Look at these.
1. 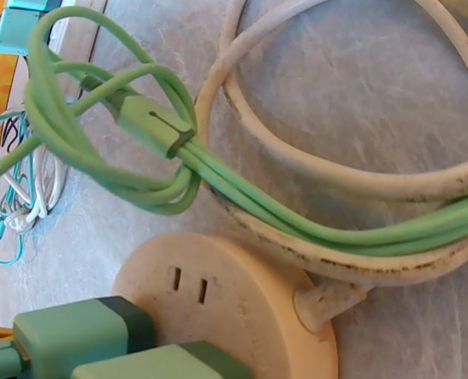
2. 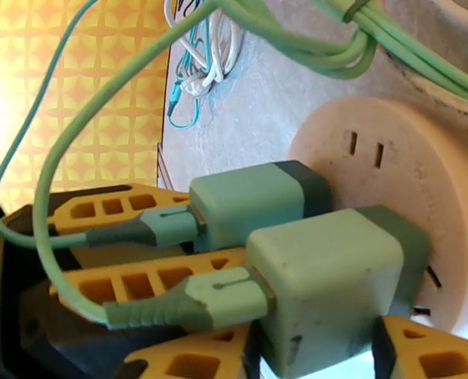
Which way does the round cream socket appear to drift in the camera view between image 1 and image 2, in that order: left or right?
right
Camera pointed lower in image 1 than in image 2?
no
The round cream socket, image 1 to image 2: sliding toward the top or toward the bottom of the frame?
toward the top
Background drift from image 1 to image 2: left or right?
right
